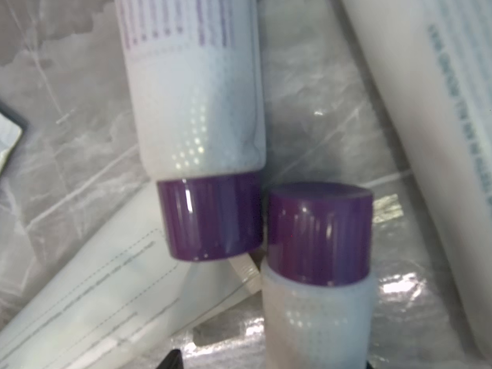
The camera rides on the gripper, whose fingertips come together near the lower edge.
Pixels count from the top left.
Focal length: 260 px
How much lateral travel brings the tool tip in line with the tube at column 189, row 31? 18 mm to the left
